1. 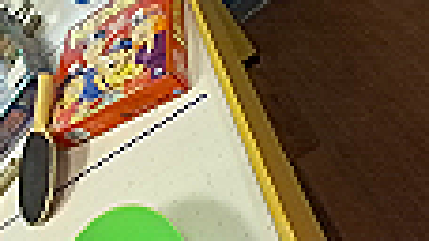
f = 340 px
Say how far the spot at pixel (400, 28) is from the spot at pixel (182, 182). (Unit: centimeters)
101.4 centimeters
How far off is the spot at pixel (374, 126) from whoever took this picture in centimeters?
102.9 centimeters
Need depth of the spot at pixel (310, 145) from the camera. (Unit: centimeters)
112.6 centimeters
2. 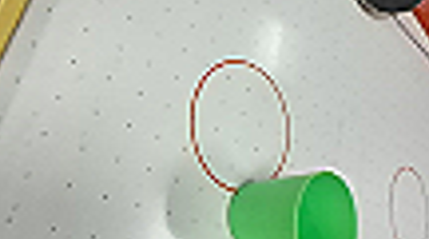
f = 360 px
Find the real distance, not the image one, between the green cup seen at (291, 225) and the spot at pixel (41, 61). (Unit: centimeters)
19.3 centimeters
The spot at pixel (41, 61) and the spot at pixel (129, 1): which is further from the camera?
the spot at pixel (129, 1)
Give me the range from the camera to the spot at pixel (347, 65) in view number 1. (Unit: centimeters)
116.1 centimeters
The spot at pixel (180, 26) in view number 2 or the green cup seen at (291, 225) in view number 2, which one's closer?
the green cup seen at (291, 225) in view number 2
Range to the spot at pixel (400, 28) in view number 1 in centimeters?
110.0 centimeters
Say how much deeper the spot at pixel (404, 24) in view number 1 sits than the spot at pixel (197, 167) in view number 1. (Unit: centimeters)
68.5 centimeters
